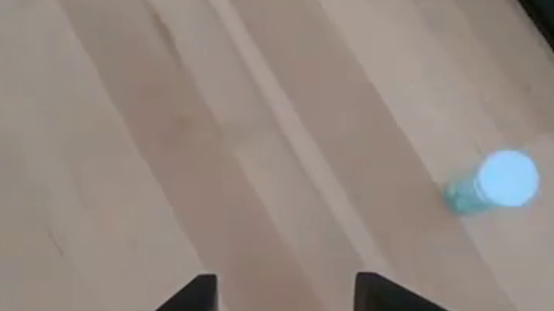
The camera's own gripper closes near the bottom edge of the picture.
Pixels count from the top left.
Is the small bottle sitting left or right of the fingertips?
right
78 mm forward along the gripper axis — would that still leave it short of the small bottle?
yes
